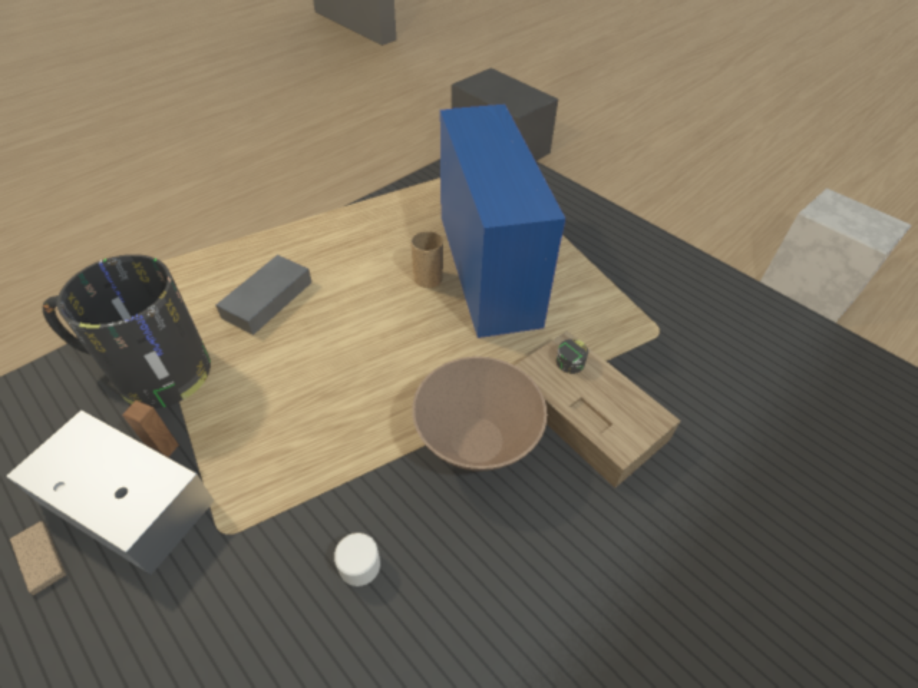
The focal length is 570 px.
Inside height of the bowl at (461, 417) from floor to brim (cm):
5.2
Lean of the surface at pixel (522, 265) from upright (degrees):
0
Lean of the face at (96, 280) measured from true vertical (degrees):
0
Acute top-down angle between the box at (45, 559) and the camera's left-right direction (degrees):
50
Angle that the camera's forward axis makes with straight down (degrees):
41
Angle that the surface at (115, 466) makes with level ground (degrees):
0
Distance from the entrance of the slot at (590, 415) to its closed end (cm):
0.5
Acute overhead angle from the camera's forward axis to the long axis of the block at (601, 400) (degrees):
40
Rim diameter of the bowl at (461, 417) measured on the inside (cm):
11.2
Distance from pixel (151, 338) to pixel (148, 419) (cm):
7.0
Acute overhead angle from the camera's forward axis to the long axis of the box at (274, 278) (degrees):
29
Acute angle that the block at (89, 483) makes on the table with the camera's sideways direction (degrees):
27
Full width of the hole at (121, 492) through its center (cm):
1.1
